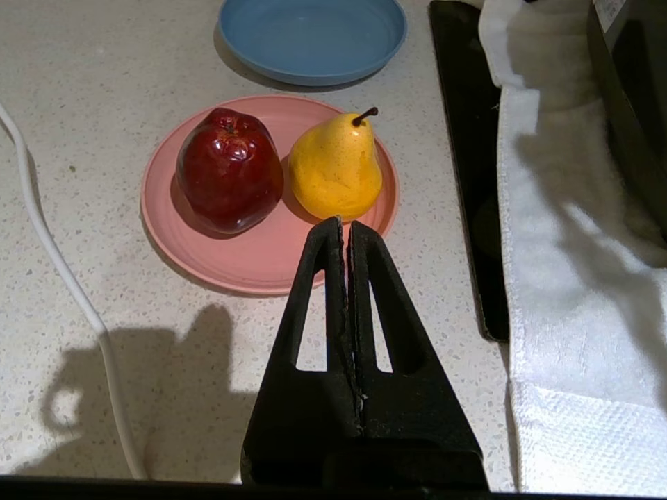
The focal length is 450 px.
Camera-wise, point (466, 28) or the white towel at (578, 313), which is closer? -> white towel at (578, 313)
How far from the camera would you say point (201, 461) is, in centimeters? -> 26.0
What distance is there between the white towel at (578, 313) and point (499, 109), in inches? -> 8.3
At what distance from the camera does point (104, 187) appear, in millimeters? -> 361
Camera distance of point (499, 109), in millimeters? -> 445
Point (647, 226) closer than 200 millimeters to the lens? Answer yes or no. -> No.
